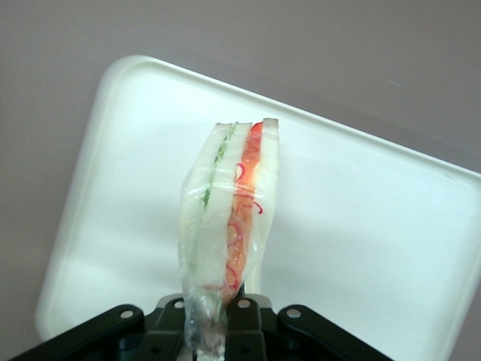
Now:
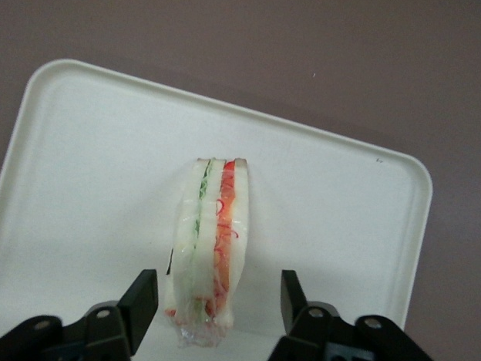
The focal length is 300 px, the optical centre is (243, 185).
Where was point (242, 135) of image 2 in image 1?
[313, 145]
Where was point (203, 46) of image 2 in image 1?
[280, 49]
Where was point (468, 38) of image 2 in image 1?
out of view
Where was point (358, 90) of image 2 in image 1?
[434, 103]
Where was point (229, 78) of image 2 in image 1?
[304, 84]
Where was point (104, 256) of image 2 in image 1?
[174, 256]
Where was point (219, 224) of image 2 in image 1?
moved
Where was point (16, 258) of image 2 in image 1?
[93, 253]
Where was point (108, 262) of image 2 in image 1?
[177, 262]
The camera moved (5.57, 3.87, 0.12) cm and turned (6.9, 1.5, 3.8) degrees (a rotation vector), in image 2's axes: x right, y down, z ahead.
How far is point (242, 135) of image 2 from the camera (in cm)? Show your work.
Same point in image 1: (313, 145)
Lens distortion: small
Corrected for the turn = (313, 145) rotated by (-6.9, -1.5, -3.8) degrees = (303, 177)
Parallax in x = 303 - 242 = 61 px
Pixels from centre = 303 - 243 = 60 px
Depth = (focal length · move right - pixels from centre · move ahead) / parallax = (300 · 5.57 - 60 · 0.12) / 61 = (1671 - 7.2) / 61 = 1663.8 / 61 = 27.3 cm
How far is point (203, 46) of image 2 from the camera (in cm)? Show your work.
Same point in image 1: (280, 49)
Lens distortion: small
Corrected for the turn = (280, 49) rotated by (-6.9, -1.5, -3.8) degrees = (263, 89)
Parallax in x = 263 - 203 = 60 px
Pixels from centre = 263 - 243 = 20 px
Depth = (focal length · move right - pixels from centre · move ahead) / parallax = (300 · 5.57 - 20 · 0.12) / 60 = (1671 - 2.4) / 60 = 1668.6 / 60 = 27.8 cm
